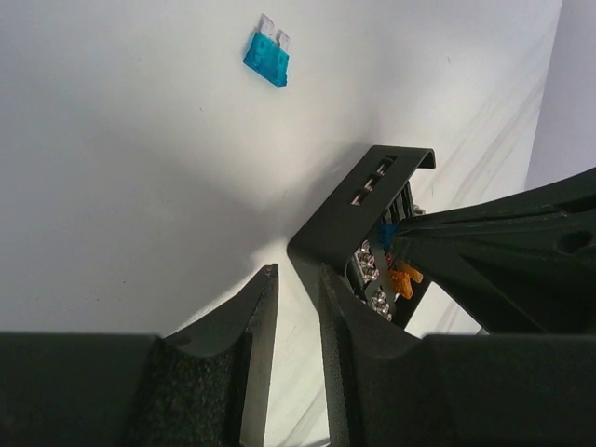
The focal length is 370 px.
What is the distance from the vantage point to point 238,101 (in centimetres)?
13.1

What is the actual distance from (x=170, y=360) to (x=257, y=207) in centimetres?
10.9

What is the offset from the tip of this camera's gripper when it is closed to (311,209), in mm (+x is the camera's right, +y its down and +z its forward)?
(13, -25, 26)

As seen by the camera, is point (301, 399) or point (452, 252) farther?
point (301, 399)

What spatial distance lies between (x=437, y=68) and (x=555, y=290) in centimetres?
17.3

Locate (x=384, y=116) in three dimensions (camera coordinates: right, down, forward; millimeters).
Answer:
(49, -61, 206)

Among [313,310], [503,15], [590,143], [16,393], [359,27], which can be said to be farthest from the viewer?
[590,143]

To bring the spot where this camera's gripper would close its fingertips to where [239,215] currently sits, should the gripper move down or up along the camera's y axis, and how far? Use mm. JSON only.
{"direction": "up", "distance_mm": 22}

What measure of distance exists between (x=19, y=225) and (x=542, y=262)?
15.6cm

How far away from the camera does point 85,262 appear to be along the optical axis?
10.4cm

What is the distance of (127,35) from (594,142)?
60.4 cm

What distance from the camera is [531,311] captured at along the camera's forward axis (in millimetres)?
129

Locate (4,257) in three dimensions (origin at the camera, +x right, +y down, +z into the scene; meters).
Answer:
(-0.073, 0.008, 0.089)

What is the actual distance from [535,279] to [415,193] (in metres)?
0.137

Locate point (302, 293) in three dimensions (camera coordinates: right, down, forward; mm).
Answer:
(2, 35, 184)

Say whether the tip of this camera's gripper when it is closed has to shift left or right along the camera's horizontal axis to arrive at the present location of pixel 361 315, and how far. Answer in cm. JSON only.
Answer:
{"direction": "right", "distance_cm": 2.2}

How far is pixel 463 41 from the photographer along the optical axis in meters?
0.266

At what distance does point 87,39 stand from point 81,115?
19mm

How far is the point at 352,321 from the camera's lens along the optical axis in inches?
3.45

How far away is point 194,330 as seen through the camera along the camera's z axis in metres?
0.082

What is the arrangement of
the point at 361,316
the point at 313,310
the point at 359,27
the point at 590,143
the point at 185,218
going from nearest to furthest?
the point at 361,316 → the point at 185,218 → the point at 359,27 → the point at 313,310 → the point at 590,143

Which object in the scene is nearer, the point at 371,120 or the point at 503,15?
the point at 371,120

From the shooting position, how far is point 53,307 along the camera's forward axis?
0.329 ft

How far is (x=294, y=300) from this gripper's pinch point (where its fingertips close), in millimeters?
37

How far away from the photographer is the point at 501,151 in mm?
405

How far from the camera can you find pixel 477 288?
0.151 metres

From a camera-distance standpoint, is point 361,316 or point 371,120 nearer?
point 361,316
